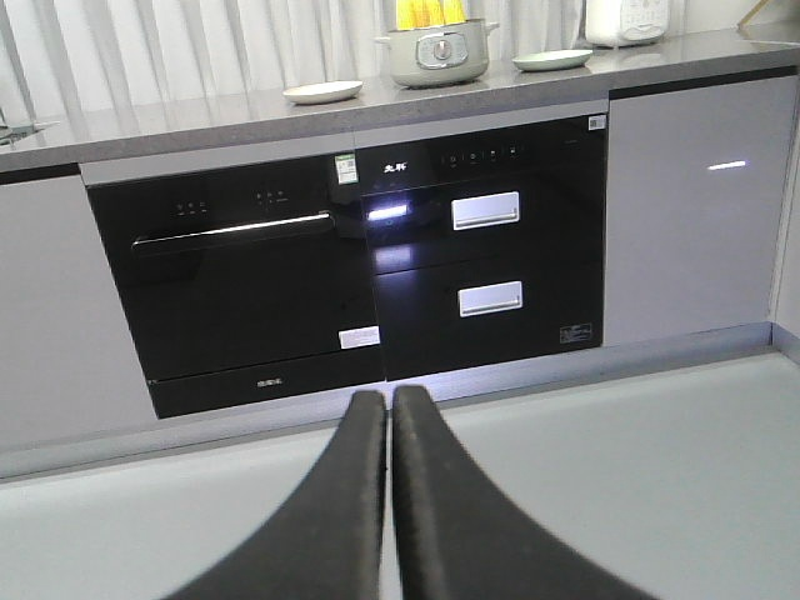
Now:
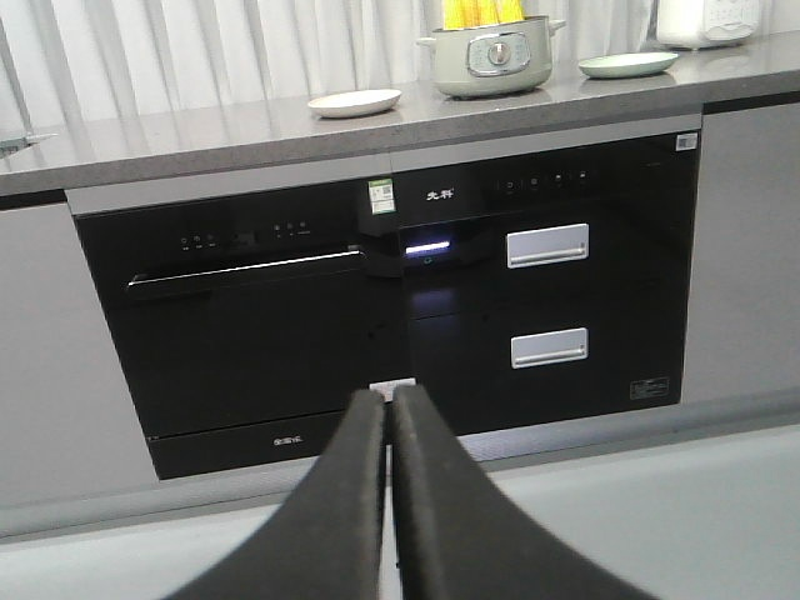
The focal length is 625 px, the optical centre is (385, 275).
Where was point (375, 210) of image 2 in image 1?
[341, 181]
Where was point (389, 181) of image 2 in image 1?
[352, 156]
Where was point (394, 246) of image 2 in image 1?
[358, 212]
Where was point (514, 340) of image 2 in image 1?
[461, 292]
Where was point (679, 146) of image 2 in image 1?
[591, 126]
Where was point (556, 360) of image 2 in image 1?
[497, 309]
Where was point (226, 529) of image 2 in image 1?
[214, 464]
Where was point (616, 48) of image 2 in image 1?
[553, 46]
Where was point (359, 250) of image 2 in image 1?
[328, 214]
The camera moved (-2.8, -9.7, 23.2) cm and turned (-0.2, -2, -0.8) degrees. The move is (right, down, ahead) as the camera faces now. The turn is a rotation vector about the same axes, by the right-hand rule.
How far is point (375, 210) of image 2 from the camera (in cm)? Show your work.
Same point in image 1: (341, 181)
Lens distortion: small
With the camera's turn undone = (341, 181) rotated by (0.2, 2, 0.8) degrees = (364, 178)
Parallax in y = 178 - 210 = -32 px
Pixels from centre = 178 - 275 = -97 px
Depth = (focal length × move down - pixels from centre × move ahead) / parallax = (625 × (-9.7) - (-97) × 23.2) / (-32) = (-6062.5 - (-2250.4)) / (-32) = -3812.1 / (-32) = 119.1 cm
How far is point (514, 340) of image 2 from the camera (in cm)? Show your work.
Same point in image 1: (461, 292)
Lens distortion: small
With the camera's turn undone = (461, 292) rotated by (0.2, 2, 0.8) degrees = (483, 291)
Parallax in y = 291 - 340 = -49 px
Pixels from centre = 291 - 275 = 16 px
Depth = (focal length × move down - pixels from centre × move ahead) / parallax = (625 × (-9.7) - 16 × 23.2) / (-49) = (-6062.5 - 371.2) / (-49) = -6433.7 / (-49) = 131.3 cm
